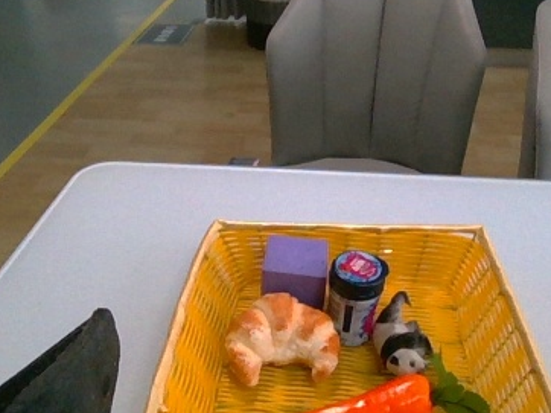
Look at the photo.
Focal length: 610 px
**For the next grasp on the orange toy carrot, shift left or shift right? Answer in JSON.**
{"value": "right"}

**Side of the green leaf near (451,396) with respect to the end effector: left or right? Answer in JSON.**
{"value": "right"}

